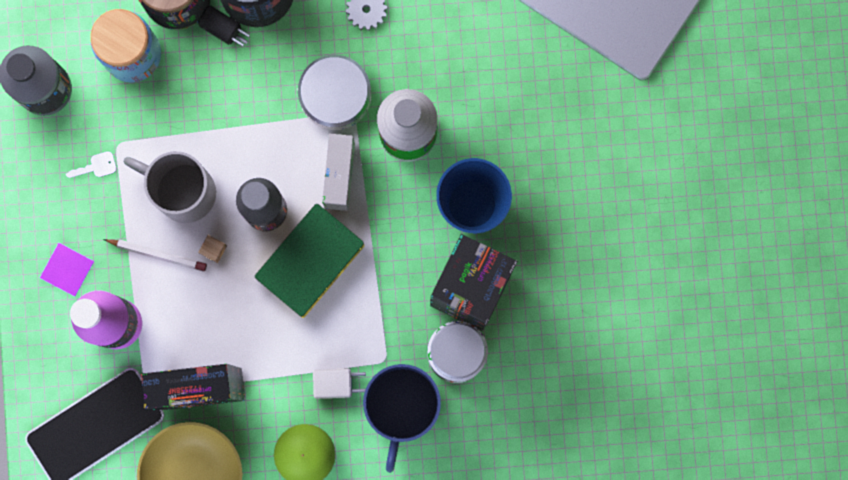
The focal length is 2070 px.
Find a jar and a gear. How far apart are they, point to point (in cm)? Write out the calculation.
Jar: at (125, 45), depth ≈ 233.0 cm
Gear: at (366, 17), depth ≈ 243.2 cm
Difference across the image ≈ 27.2 cm
Depth difference = 243.2 - 233.0 = 10.2 cm
Distance = sqrt(difference across the image^2 + depth difference^2) = sqrt(27.2^2 + 10.2^2) = 29.0 cm
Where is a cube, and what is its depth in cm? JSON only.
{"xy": [212, 248], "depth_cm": 239.4}
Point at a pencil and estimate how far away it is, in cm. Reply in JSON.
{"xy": [158, 254], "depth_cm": 240.8}
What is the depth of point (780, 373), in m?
2.409
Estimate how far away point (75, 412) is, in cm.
239.6
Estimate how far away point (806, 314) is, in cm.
241.5
